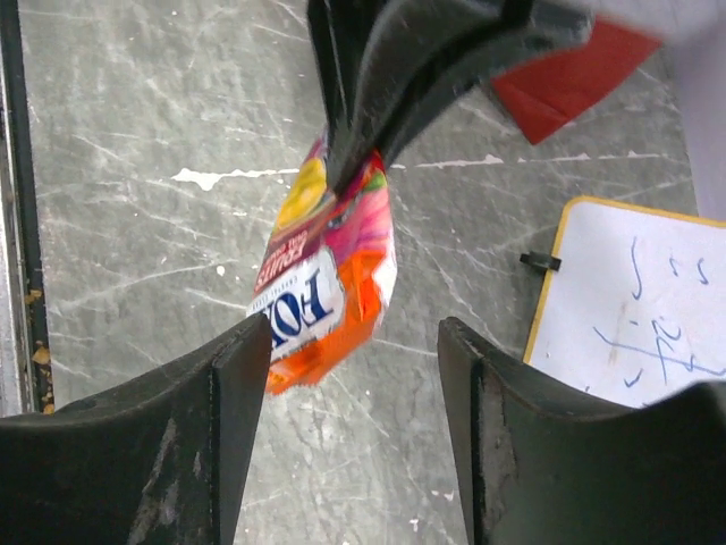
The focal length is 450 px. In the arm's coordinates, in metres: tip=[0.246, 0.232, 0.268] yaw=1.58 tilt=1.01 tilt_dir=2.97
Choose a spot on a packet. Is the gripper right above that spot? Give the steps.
Packet: at (326, 277)
Spot straight below the gripper: (361, 319)
Gap right in the image ≈ -0.009 m
Gap up in the image ≈ 0.016 m
Image right, in the arm's axes = (cos(yaw), sin(yaw)) = (cos(1.58), sin(1.58)) = (-0.009, 1.000)
Image up, in the arm's axes = (-sin(yaw), cos(yaw)) = (-1.000, -0.009)
Move = gap right × image right + gap up × image up = -0.009 × (-0.009, 1.000) + 0.016 × (-1.000, -0.009) = (-0.016, -0.009) m
New position = tip + move = (0.246, 0.232) + (-0.016, -0.009) = (0.230, 0.223) m
Distance to move = √((-0.016)² + (-0.009)²) = 0.018 m
Lined up (within 0.02 m)? 0.018 < 0.02, so yes
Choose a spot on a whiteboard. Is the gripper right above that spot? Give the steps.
Whiteboard: at (629, 326)
Spot straight below the gripper: (361, 319)
Gap right in the image ≈ 0.311 m
Gap up in the image ≈ -0.008 m
Image right, in the arm's axes = (cos(yaw), sin(yaw)) = (cos(1.58), sin(1.58)) = (-0.009, 1.000)
Image up, in the arm's axes = (-sin(yaw), cos(yaw)) = (-1.000, -0.009)
Move = gap right × image right + gap up × image up = 0.311 × (-0.009, 1.000) + (-0.008) × (-1.000, -0.009) = (0.005, 0.311) m
New position = tip + move = (0.246, 0.232) + (0.005, 0.311) = (0.251, 0.543) m
Distance to move = √(0.005² + 0.311²) = 0.311 m
Lined up (within 0.02 m)? 0.311 ≥ 0.02, so no
